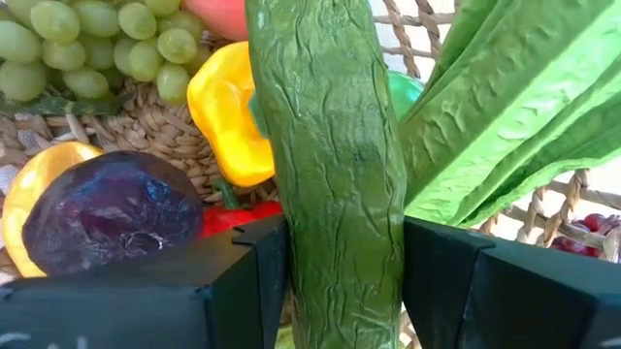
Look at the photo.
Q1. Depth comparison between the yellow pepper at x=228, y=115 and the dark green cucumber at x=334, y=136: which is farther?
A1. The yellow pepper

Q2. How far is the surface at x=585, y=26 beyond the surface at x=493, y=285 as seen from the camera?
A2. 2.6 cm

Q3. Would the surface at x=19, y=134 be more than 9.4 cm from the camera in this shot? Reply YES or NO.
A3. YES

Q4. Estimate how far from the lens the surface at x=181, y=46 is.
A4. 17.0 cm

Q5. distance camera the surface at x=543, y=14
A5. 9.2 cm

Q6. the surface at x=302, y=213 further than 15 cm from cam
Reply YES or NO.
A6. NO

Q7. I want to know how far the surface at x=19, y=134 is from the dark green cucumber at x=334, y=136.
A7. 21.5 cm

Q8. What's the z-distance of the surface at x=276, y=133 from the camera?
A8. 9.6 cm

